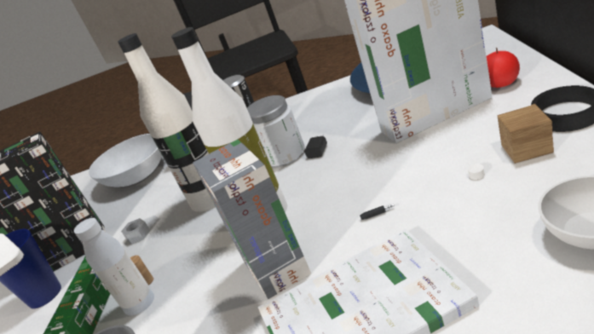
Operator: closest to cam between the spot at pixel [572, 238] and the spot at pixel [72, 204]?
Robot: spot at pixel [572, 238]
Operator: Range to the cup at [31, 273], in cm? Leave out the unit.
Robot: 76.4
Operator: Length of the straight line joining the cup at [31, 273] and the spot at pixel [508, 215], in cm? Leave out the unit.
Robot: 67.8
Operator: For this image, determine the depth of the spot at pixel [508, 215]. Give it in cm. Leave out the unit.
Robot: 62.7
